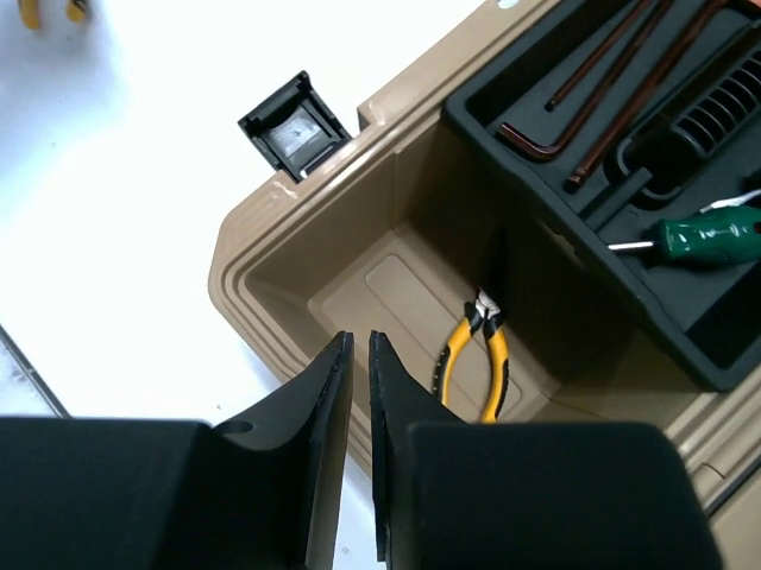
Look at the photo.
**Question:** If you removed whichever of the hex key at pixel (542, 153) or the green-handled screwdriver at pixel (717, 238) is further left in the image, which would remain?
A: the green-handled screwdriver
B: the hex key
**Answer:** A

**Question:** Fill the blank with left or right so the sentence is correct for the camera view: 'The gripper is not to the ___ of the green-handled screwdriver at pixel (717, 238).'
A: left
B: right
**Answer:** B

